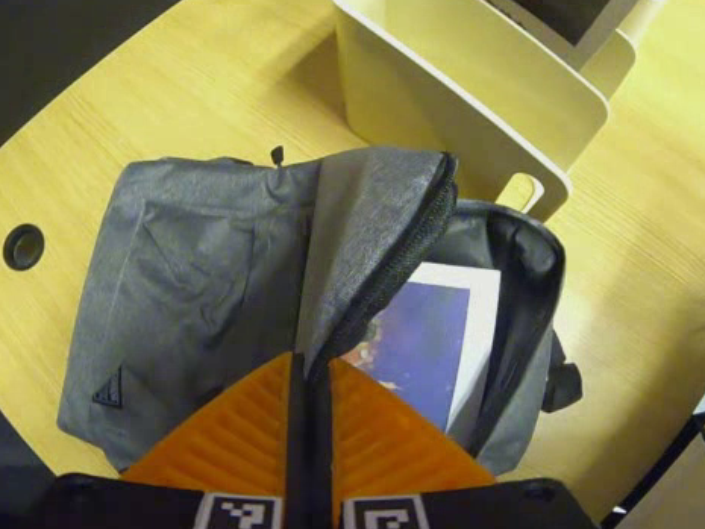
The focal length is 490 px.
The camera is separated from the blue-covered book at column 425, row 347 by 36.2 centimetres.
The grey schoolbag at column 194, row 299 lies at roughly 37.4 centimetres from the camera.
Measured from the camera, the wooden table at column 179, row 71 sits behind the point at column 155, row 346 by 12.6 centimetres.
